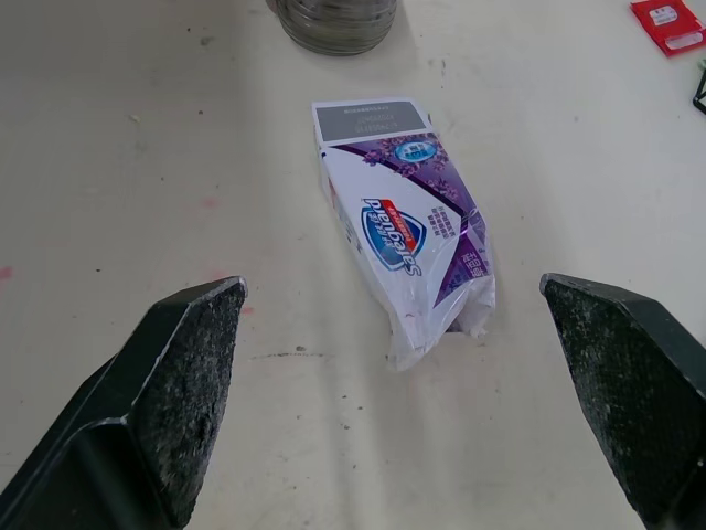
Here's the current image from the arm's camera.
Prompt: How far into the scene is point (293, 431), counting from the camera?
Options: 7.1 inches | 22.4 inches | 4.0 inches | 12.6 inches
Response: 7.1 inches

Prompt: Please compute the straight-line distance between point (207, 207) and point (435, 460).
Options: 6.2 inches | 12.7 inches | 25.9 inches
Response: 6.2 inches

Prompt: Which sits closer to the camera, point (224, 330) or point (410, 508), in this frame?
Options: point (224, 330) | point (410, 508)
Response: point (224, 330)

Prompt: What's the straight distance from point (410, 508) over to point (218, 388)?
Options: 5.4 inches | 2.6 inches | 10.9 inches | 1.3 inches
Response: 5.4 inches

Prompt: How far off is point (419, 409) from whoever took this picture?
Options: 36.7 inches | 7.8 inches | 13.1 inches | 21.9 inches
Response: 7.8 inches

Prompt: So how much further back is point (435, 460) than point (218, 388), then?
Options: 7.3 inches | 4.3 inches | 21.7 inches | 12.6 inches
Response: 4.3 inches

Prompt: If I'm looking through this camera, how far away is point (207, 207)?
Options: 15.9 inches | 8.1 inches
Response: 8.1 inches

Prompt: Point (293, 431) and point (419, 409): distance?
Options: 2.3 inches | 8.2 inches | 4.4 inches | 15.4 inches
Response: 2.3 inches

